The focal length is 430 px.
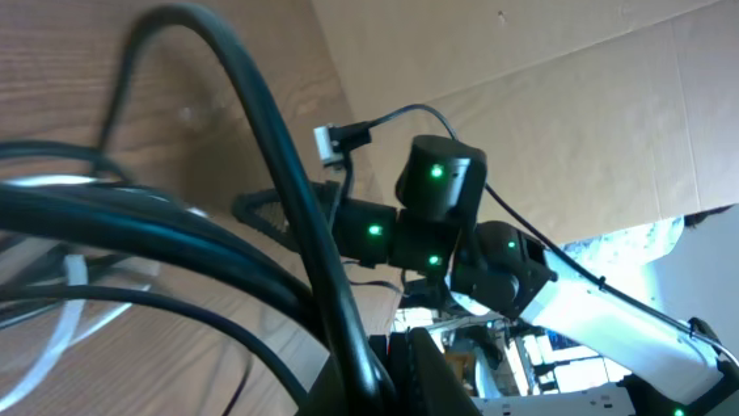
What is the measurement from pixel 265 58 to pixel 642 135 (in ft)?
2.503

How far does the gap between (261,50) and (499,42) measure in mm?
491

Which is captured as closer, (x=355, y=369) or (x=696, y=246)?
(x=355, y=369)

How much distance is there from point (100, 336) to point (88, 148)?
0.486 feet

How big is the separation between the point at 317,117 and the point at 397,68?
245 mm

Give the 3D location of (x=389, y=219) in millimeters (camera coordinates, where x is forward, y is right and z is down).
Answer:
(376, 18, 10)

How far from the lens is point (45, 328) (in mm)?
288

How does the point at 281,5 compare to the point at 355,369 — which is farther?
the point at 281,5

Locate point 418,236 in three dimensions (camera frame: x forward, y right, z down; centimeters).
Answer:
(37.1, 4.3, 2.5)

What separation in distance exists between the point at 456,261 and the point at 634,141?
0.726 metres

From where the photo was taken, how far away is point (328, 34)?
93.4 centimetres

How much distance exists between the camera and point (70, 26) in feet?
1.182

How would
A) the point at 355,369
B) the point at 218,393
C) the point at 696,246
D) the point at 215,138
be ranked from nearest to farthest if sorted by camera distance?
the point at 355,369 → the point at 218,393 → the point at 215,138 → the point at 696,246

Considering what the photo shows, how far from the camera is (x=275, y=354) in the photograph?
1.658 feet

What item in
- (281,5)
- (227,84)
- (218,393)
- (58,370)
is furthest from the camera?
(281,5)

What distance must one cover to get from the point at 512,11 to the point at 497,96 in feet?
0.558

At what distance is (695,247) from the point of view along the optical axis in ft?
11.339

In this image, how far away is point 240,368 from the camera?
0.447 metres

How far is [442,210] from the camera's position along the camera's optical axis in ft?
1.148

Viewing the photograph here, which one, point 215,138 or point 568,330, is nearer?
point 568,330

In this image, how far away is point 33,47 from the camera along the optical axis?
0.328m

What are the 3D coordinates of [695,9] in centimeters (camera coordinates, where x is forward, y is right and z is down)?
(76.3, 61.6, -37.4)

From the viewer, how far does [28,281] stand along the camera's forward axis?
287mm
